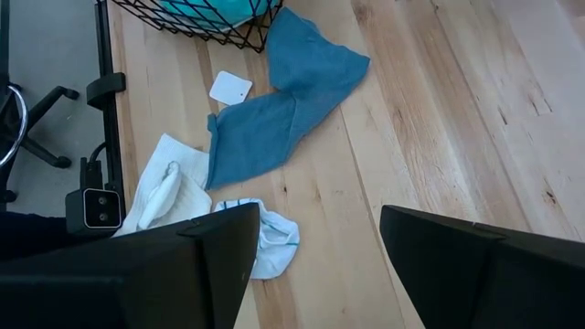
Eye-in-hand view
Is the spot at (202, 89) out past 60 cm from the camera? No
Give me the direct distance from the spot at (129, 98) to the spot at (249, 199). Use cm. 22.0
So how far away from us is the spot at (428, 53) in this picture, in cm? 29.8
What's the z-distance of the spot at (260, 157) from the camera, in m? 0.317
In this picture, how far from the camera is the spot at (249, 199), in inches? 12.4
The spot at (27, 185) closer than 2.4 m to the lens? Yes
